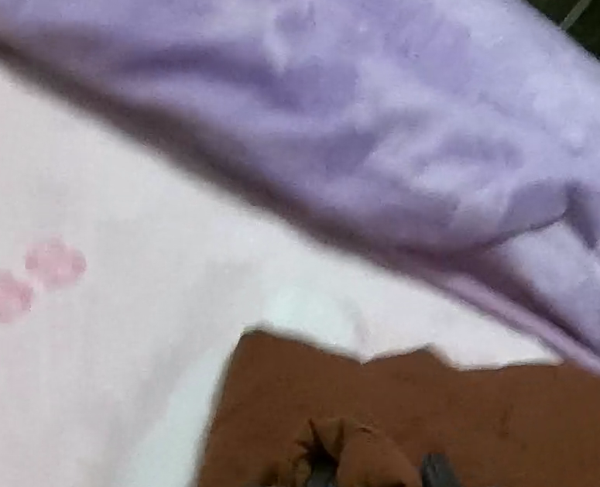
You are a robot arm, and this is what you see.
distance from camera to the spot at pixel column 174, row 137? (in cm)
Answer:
About 30.2 cm from the camera.
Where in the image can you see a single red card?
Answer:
This image doesn't seem to have a single red card in it.
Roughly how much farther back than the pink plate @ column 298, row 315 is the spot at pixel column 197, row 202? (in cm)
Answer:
I'd need a view that shows the pink plate, and this one doesn't.
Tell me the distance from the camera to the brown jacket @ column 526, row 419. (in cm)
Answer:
It's 23.4 cm away.
